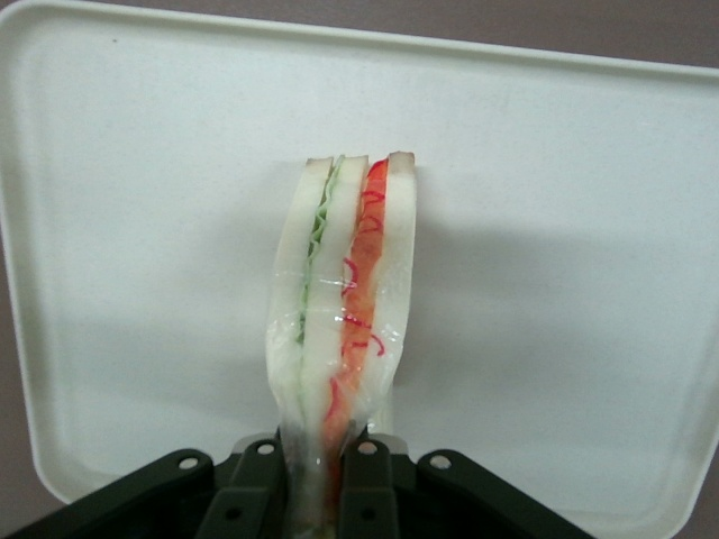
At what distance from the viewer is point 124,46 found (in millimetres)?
195

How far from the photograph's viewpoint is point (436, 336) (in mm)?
233

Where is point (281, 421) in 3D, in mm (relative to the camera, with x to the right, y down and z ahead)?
(-25, 44, 131)

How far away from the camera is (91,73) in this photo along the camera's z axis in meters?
0.198

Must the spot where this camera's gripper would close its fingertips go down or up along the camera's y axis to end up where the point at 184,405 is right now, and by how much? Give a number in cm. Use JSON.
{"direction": "down", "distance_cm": 2.2}

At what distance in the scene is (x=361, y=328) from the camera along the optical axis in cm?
13.3

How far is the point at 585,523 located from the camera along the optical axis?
0.267 meters

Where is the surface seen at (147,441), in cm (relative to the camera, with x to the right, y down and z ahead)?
(-12.5, 9.7, 25.2)

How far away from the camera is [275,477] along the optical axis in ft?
0.342

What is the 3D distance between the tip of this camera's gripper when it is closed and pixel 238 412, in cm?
10.5

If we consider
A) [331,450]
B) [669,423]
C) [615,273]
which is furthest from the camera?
[669,423]

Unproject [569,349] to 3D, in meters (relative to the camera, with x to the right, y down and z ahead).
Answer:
(0.112, 0.040, 0.235)

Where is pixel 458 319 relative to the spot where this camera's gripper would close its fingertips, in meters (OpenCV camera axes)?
(0.063, -0.029, 0.066)

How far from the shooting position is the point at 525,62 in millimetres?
195

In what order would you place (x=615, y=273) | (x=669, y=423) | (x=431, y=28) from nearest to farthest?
1. (x=431, y=28)
2. (x=615, y=273)
3. (x=669, y=423)

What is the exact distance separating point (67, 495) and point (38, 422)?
48 millimetres

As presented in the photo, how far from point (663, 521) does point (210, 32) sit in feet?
1.211

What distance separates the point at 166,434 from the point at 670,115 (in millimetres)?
310

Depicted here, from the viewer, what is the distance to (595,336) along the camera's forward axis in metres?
0.232

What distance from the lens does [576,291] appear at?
0.739 ft

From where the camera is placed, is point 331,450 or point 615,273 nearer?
point 331,450

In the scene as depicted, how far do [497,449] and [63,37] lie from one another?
0.302m

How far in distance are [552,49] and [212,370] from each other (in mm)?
232

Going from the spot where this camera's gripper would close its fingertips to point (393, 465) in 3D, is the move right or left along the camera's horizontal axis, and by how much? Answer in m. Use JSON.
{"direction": "right", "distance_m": 0.021}

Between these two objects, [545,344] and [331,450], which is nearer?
[331,450]

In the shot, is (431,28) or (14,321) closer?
(431,28)

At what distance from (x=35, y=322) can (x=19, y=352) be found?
0.018 m
